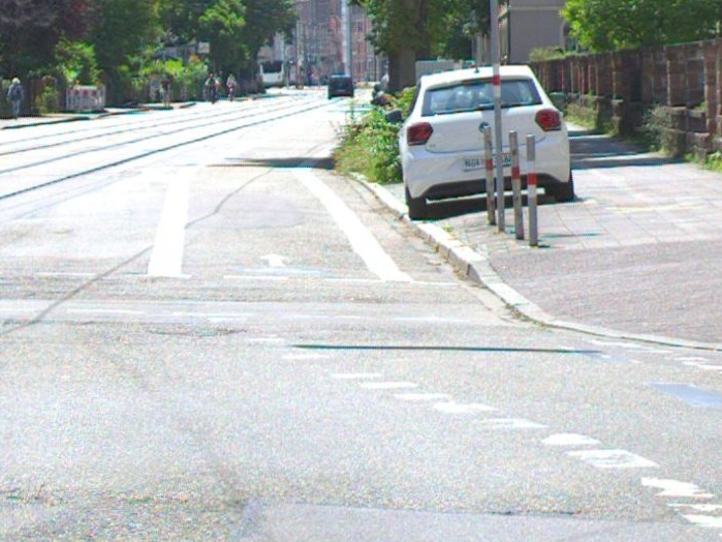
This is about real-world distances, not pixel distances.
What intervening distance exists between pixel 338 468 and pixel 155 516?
161cm

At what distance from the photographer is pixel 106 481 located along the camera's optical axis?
12.9m

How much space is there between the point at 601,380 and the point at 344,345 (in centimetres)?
276

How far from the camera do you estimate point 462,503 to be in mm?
12575

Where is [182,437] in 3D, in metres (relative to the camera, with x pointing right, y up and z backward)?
(-0.73, -0.67, -14.49)

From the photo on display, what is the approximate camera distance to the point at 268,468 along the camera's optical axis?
1351 centimetres

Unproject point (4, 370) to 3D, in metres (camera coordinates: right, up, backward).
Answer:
(-1.81, -0.50, -18.02)

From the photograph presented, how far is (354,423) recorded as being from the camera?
15.3 metres

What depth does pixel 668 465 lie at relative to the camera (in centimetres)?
1350

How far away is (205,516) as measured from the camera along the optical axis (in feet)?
39.4

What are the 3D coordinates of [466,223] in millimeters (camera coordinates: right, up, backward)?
(1027, 455, -34419)

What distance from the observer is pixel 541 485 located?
1294 cm

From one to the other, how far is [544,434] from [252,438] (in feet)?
3.96

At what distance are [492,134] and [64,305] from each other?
13.0 m

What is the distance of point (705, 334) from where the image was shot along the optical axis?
2096 centimetres

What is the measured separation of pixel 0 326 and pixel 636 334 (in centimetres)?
379

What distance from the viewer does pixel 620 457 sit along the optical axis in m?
13.8

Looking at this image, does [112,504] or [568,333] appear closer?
[112,504]

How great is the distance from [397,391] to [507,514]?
4501 millimetres

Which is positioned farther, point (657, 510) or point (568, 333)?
point (568, 333)
